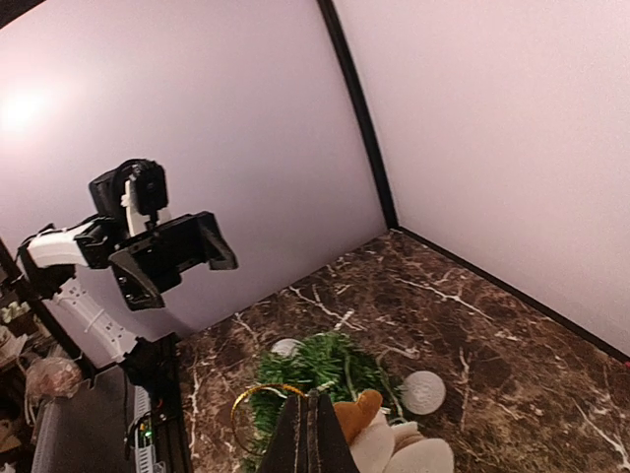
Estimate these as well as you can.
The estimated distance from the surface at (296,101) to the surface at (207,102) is 22 cm.
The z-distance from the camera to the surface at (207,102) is 72 cm.
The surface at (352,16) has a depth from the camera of 70 cm.
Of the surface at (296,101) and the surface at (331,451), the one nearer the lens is the surface at (331,451).
